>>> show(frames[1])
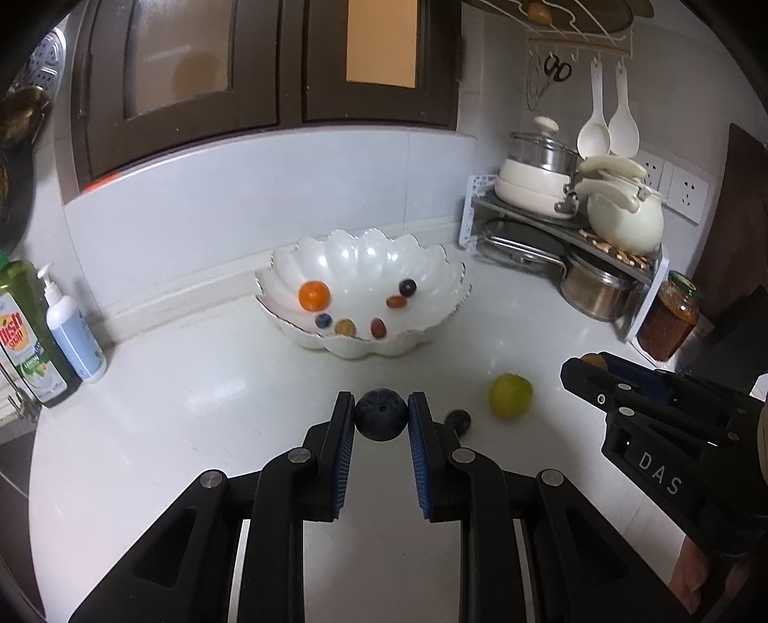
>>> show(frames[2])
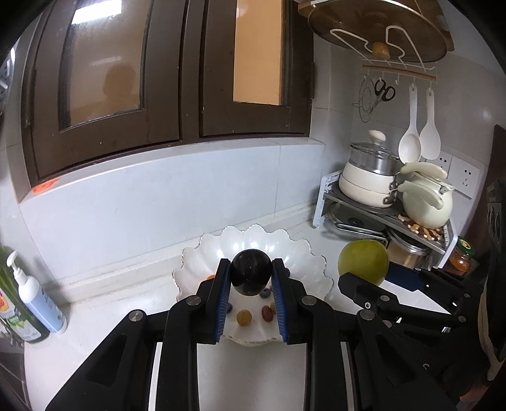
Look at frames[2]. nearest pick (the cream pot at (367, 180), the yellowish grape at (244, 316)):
The yellowish grape.
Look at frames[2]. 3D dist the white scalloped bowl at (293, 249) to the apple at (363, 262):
29 centimetres.
